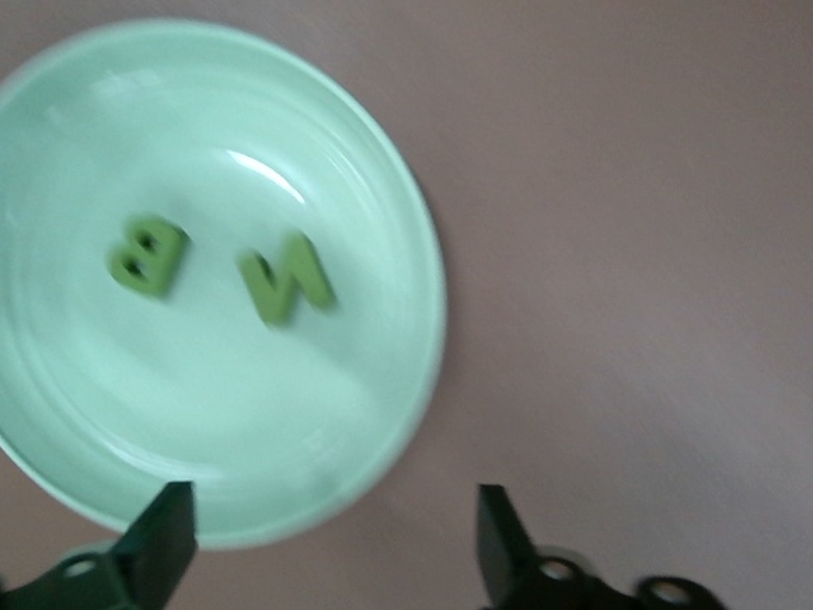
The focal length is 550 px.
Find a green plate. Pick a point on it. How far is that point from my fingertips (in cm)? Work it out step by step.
Where the fingertips would meet: pixel (334, 520), depth: about 16.4 cm
Green plate: pixel (14, 435), depth: about 22.5 cm
Ahead = object depth - fingertip depth = 22.5 - 16.4 = 6.1 cm
Right of the fingertips: about -13.8 cm
Down from the fingertips: about -1.2 cm
Straight-line distance = sqrt(ahead^2 + right^2 + down^2) = sqrt(6.1^2 + (-13.8)^2 + (-1.2)^2) = 15.1 cm
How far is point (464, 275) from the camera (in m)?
0.220
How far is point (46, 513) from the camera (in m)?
0.257
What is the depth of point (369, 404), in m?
0.219
